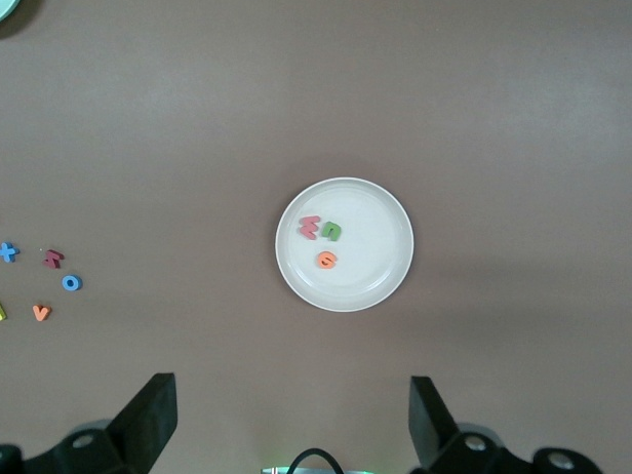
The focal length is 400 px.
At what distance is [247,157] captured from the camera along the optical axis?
1.884 ft

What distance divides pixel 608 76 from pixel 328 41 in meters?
0.390

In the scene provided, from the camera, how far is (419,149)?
1.855ft

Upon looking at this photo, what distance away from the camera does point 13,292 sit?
62.3 centimetres

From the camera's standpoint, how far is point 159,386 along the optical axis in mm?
136

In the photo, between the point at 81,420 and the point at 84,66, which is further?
the point at 81,420

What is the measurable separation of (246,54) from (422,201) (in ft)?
1.054

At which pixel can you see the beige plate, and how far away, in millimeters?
[378,249], 591 millimeters

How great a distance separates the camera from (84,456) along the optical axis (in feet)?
0.330

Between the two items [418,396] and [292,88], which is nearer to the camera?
[418,396]

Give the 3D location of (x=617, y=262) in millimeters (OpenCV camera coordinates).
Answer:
(458, 38, 590)

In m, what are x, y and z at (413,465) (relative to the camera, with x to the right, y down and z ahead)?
(0.168, 0.391, 0.668)

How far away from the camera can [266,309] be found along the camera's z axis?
24.38 inches

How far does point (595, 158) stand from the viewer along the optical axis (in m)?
0.562

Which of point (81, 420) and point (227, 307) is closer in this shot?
point (227, 307)

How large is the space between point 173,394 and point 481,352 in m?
0.580

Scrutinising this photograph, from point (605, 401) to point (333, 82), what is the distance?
2.184ft

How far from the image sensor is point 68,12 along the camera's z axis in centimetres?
54.2
